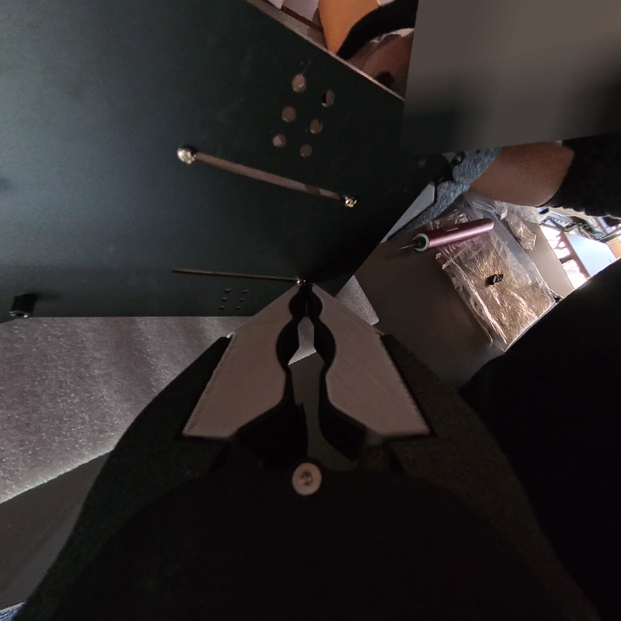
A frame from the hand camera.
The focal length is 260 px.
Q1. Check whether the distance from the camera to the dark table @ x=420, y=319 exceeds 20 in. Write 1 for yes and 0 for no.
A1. 0

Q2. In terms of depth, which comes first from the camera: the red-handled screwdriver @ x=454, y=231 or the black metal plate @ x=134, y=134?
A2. black metal plate

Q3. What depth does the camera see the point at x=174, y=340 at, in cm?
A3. 14.8

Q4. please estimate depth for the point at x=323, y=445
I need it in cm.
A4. 16.4

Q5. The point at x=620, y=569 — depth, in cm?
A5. 12.2

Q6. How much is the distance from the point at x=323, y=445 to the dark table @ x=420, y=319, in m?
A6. 0.149

